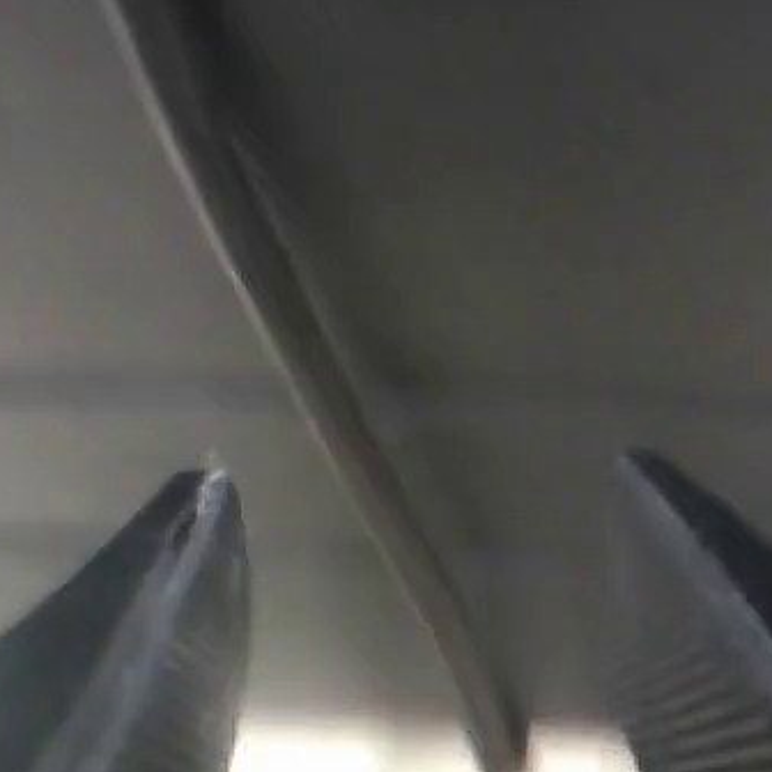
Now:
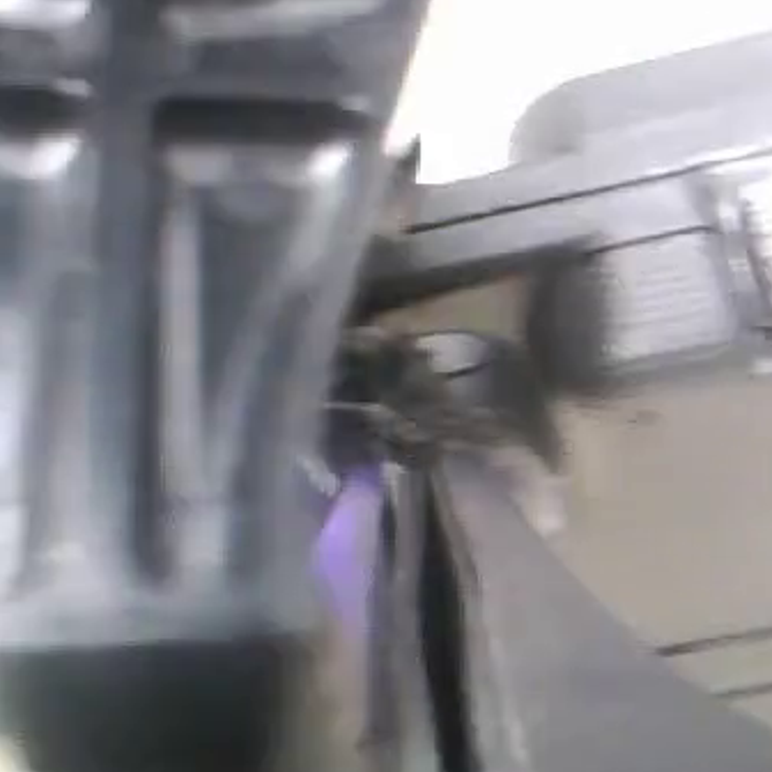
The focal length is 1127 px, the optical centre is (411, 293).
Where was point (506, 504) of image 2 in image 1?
moved
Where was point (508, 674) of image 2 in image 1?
moved
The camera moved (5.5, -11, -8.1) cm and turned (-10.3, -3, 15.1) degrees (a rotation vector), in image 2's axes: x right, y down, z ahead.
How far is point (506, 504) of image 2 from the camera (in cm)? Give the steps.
Match in image 1: it moved, so can't triangulate
Depth: about 10.4 cm
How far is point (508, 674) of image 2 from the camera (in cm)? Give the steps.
Match in image 1: it moved, so can't triangulate
Depth: about 7.5 cm
